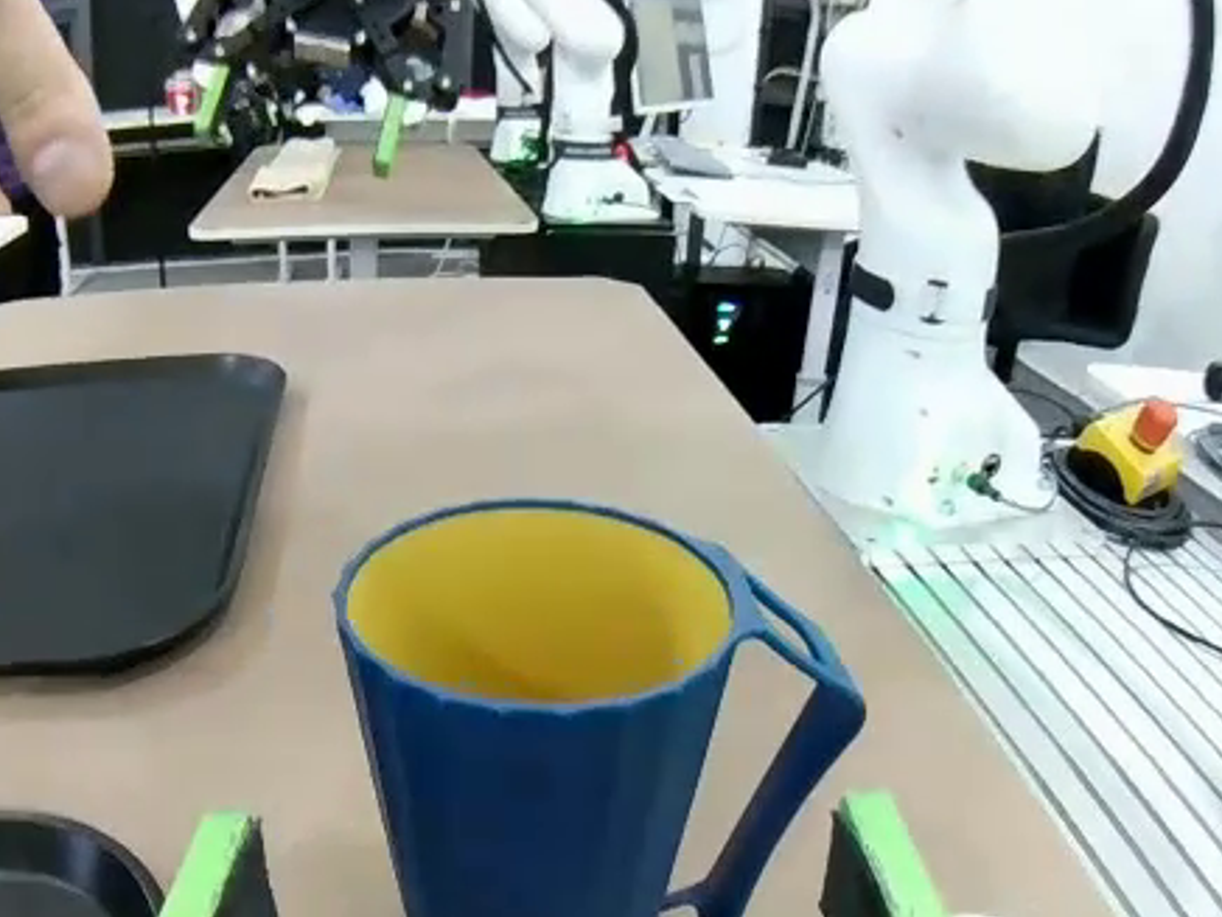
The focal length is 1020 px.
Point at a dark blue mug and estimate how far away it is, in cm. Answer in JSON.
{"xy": [539, 649], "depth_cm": 23.9}
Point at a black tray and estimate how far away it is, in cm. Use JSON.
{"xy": [40, 517], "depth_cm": 45.9}
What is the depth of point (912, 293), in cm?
71.2
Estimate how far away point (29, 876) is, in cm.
26.3
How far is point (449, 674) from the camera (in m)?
0.234
